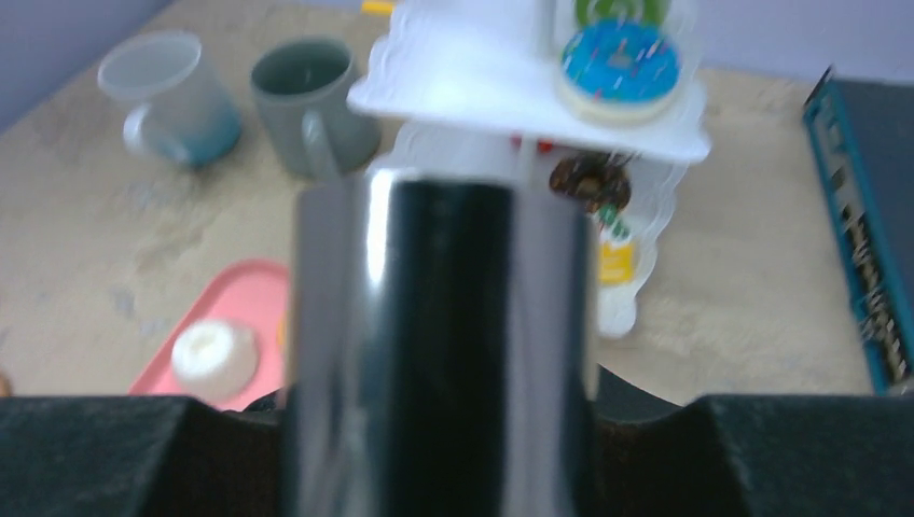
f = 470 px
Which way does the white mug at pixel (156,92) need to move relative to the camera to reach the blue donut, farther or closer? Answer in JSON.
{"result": "closer"}
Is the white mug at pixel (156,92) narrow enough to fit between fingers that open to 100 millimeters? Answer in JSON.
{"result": true}
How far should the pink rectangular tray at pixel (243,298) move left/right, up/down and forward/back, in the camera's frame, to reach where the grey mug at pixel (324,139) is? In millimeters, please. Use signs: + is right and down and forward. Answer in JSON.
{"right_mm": 65, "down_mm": -124, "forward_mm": -3}
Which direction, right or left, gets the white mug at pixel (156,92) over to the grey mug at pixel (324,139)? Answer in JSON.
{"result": "right"}
